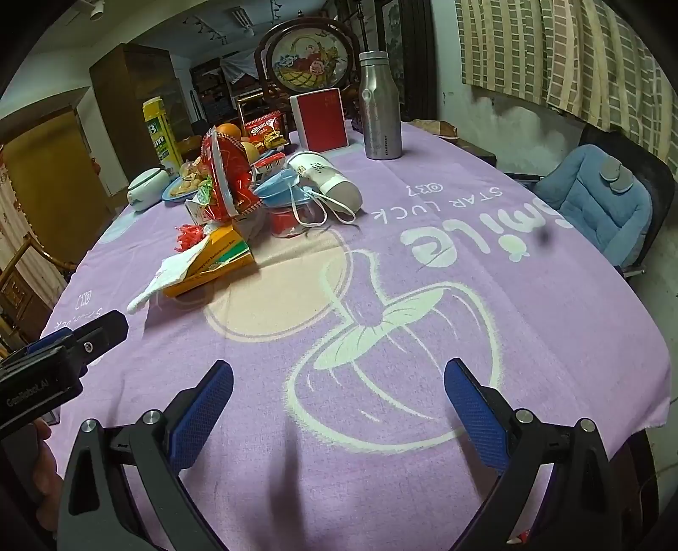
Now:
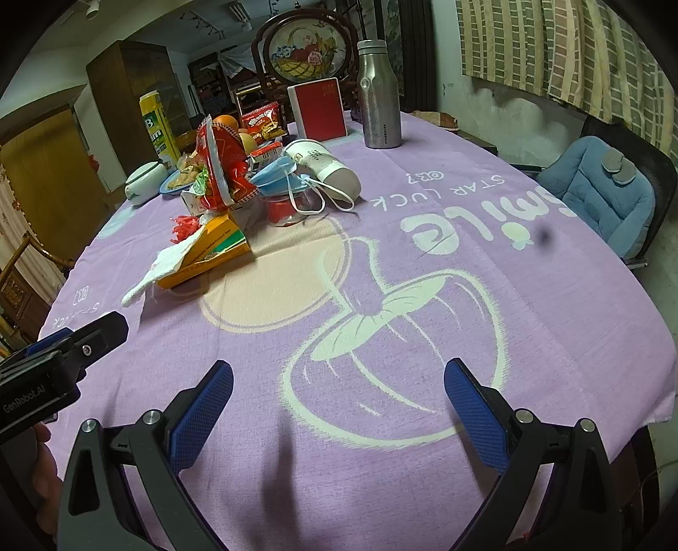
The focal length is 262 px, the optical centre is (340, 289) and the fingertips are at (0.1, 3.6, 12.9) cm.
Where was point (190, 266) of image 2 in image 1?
[195, 275]
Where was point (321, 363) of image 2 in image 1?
[324, 371]
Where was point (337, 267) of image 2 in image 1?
[339, 279]
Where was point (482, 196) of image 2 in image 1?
[480, 209]
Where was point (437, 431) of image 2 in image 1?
[435, 436]
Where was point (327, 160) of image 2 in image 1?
[329, 172]
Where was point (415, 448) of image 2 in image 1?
[414, 452]
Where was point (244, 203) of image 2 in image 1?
[248, 214]
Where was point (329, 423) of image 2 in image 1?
[332, 428]
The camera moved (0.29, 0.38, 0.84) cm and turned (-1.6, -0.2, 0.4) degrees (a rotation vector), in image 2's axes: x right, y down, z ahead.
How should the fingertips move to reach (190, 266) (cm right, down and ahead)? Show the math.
In image 1: (195, 275)
Lens distortion: too large to triangulate
Estimated depth ≈ 23.5 cm
Right of the camera ≈ -15.2 cm
Down from the camera ≈ -2.3 cm
Offset = (right, down, depth) − fingertips = (-15.2, -2.3, 23.5) − (0.1, 3.6, 12.9) = (-15.3, -5.9, 10.6) cm
Is that point where the fingertips would close? no
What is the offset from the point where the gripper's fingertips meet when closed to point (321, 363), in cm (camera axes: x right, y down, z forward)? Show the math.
In image 1: (324, 371)
Lens distortion: small
Corrected for the turn = (324, 371) rotated by (1.6, 0.2, -0.4) degrees = (326, 363)
Parallax in x = 326 − 321 = 5 px, too small to triangulate
Estimated depth ≈ 16.8 cm
Right of the camera ≈ -1.2 cm
Down from the camera ≈ 4.9 cm
Offset = (right, down, depth) − fingertips = (-1.2, 4.9, 16.8) − (0.1, 3.6, 12.9) = (-1.3, 1.3, 3.9) cm
Is that point where the fingertips would close? no
